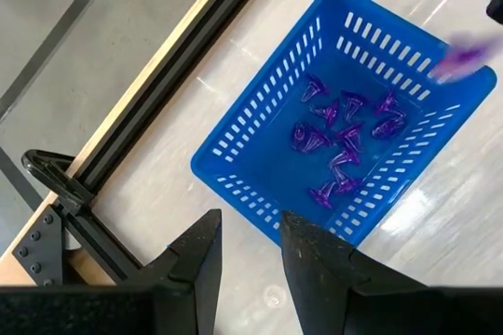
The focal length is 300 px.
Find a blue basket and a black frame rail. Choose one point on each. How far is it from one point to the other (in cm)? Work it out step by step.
Blue basket: pixel (353, 45), depth ~ 21.7 cm
Black frame rail: pixel (45, 261), depth ~ 27.0 cm
Gap across the image ~ 30.8 cm
Depth gap = 27.0 - 21.7 = 5.3 cm
Straight-line distance = sqrt(gap across the image**2 + depth gap**2) = sqrt(30.8**2 + 5.3**2) = 31.3 cm
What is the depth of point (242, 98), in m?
0.20
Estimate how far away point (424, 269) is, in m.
0.21
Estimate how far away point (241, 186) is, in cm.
22.8
